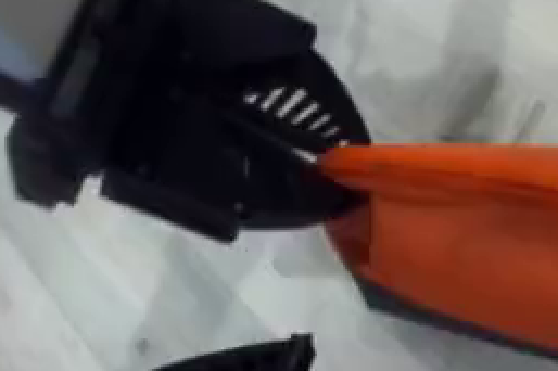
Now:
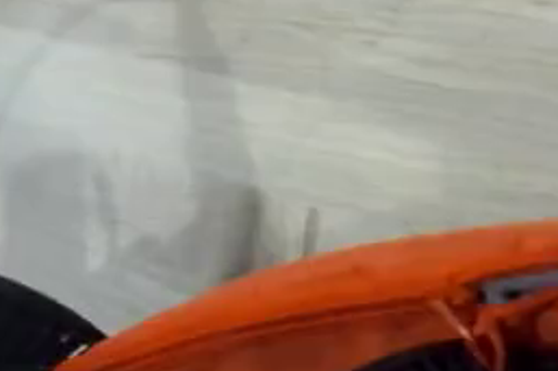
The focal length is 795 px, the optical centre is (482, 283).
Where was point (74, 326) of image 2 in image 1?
[345, 123]
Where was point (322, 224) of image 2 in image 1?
[544, 117]
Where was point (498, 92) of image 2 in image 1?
out of view
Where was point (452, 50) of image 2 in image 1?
out of view
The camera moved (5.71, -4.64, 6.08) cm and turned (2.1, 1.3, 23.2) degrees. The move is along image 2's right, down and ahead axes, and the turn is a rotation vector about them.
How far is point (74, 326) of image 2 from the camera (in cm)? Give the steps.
Match in image 1: (345, 123)
Lens distortion: small
Without the rotation = (345, 123) rotated by (-2.1, -1.3, -23.2) degrees = (281, 222)
Disparity in x = 281 - 74 = 207 px
Pixels from centre = 281 - 482 = -201 px
Depth = (focal length * move right - pixels from centre * move ahead) / disparity = (795 * 5.71 - (-201) * 6.08) / 207 = (4539.45 - (-1222.08)) / 207 = 5761.53 / 207 = 27.8 cm
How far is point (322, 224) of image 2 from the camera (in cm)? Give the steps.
Match in image 1: (544, 117)
Lens distortion: small
Without the rotation = (544, 117) rotated by (-2.1, -1.3, -23.2) degrees = (462, 139)
Disparity in x = 462 - 322 = 140 px
Pixels from centre = 462 - 482 = -20 px
Depth = (focal length * move right - pixels from centre * move ahead) / disparity = (795 * 5.71 - (-20) * 6.08) / 140 = (4539.45 - (-121.6)) / 140 = 4661.05 / 140 = 33.3 cm
